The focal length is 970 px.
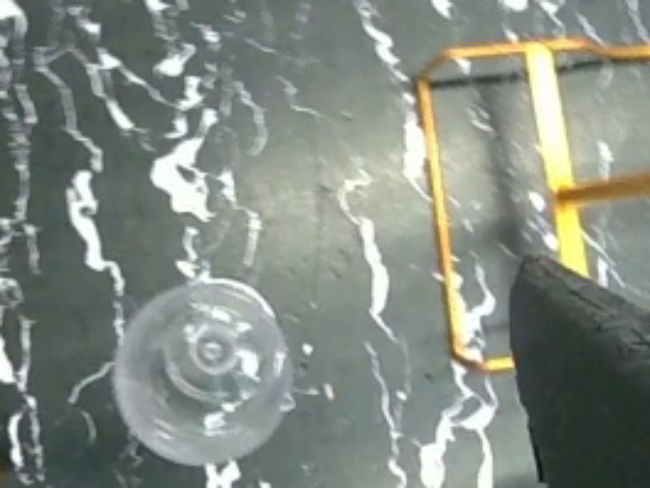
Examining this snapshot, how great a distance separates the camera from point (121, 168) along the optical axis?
50.0 centimetres

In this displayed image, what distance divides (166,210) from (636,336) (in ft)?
1.35

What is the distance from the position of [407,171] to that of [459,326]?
0.08 meters

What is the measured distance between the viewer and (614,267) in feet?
1.71

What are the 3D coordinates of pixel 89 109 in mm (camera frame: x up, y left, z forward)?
(71, 125, 500)

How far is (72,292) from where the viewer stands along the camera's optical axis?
495 millimetres

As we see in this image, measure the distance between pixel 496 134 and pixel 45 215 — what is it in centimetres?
24.1

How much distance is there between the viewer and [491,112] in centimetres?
51.9

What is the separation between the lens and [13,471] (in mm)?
487

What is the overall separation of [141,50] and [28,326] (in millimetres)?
156

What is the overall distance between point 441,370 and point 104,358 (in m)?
0.17

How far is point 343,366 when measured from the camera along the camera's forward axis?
0.51 meters

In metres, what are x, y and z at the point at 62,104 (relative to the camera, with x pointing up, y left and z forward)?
(0.074, 0.139, 0.499)

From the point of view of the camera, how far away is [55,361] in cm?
49.2

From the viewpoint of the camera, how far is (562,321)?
0.12 m

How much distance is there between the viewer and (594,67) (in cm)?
52.6

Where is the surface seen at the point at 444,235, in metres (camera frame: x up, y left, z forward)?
(0.005, -0.061, 0.511)
